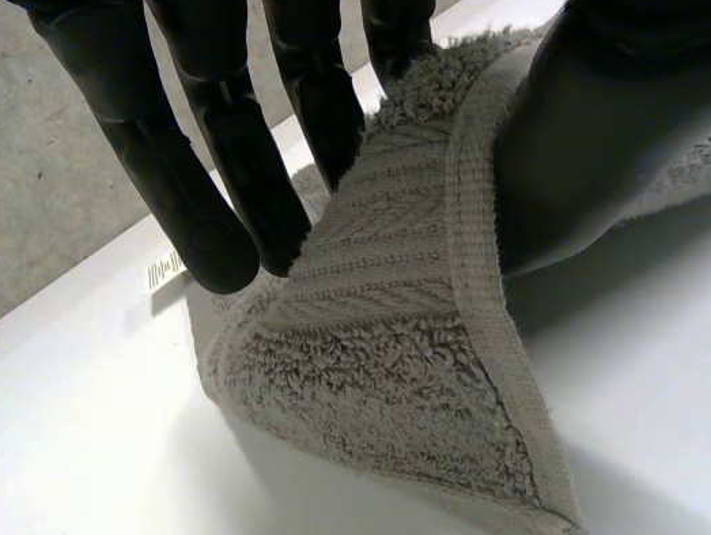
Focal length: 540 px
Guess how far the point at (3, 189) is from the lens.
576 mm

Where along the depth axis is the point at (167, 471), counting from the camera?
220 mm

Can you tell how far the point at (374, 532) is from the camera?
153 mm

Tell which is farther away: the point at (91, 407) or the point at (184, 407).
the point at (91, 407)

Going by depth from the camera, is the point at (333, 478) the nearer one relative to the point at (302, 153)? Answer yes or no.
yes

